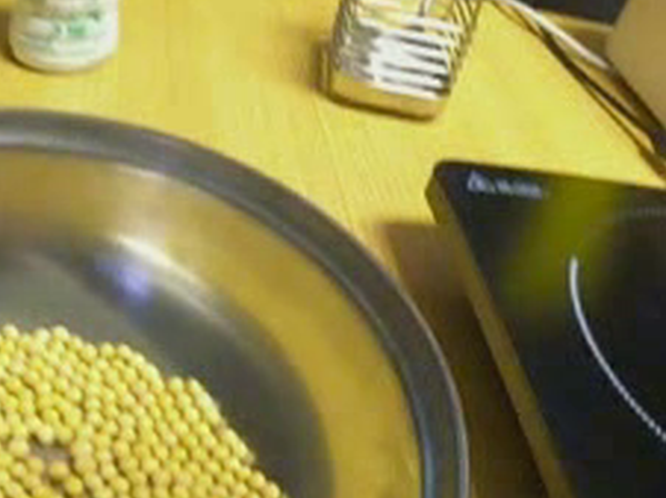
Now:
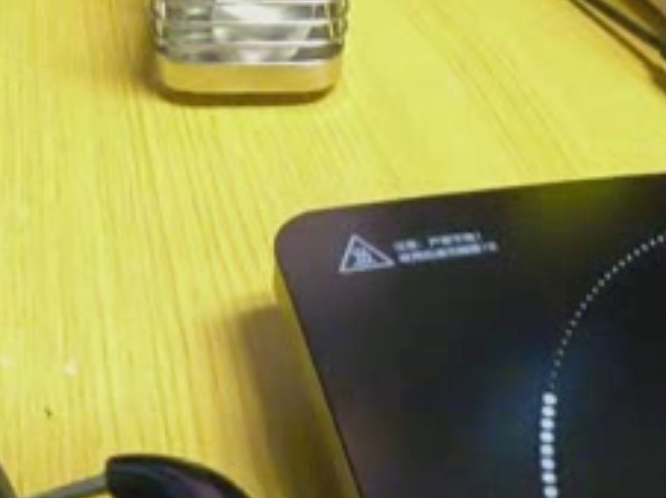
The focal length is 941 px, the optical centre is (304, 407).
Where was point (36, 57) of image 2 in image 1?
[245, 55]
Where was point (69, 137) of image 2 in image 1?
[268, 108]
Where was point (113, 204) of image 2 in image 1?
[304, 152]
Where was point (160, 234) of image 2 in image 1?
[332, 178]
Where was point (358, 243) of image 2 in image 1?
[477, 179]
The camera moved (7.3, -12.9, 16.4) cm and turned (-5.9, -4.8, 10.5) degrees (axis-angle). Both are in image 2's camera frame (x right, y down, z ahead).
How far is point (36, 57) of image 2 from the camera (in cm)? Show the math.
In image 1: (245, 55)
Lens distortion: too large to triangulate
Depth by eye ≈ 37.1 cm
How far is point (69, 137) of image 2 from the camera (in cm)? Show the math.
In image 1: (268, 108)
Lens distortion: too large to triangulate
Depth by eye ≈ 33.6 cm
